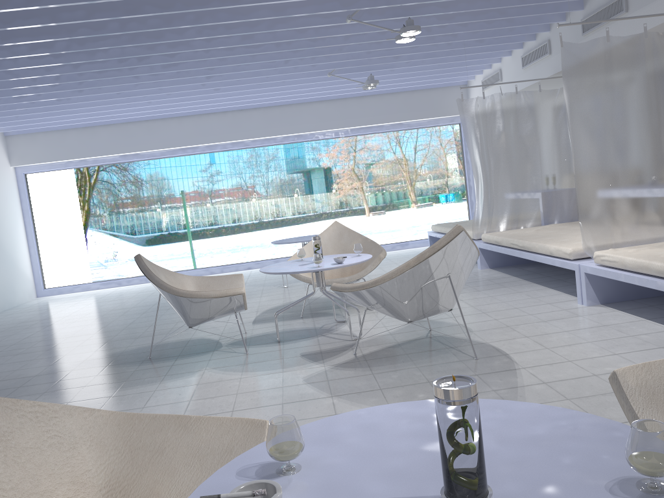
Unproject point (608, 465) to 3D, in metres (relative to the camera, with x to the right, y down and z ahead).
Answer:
(0.43, 0.34, 0.90)

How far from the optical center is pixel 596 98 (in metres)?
4.03

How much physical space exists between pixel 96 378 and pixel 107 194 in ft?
23.9

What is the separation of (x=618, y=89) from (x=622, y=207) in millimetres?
836

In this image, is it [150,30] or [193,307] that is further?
[150,30]

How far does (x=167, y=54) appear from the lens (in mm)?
5523

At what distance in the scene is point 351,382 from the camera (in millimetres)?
3068

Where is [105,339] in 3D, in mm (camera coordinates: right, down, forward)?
(-1977, 789, 5016)

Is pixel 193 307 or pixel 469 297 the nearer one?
pixel 193 307

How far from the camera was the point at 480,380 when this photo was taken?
9.38 ft

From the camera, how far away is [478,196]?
6338 mm

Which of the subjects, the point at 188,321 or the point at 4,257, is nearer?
the point at 188,321

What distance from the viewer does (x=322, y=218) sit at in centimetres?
1074

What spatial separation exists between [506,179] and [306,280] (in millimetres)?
2747

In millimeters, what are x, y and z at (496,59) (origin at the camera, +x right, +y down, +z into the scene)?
(2156, -2479, 7542)

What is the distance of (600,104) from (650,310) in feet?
4.79

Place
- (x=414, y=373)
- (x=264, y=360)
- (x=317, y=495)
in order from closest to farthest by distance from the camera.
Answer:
(x=317, y=495)
(x=414, y=373)
(x=264, y=360)

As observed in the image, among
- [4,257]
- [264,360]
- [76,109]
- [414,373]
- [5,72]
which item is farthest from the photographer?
[4,257]

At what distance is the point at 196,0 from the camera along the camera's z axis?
4.17 metres

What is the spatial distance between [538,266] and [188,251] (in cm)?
662

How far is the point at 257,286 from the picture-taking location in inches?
278

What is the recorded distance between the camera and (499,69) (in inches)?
298

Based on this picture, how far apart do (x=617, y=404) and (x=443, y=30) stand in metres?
4.37
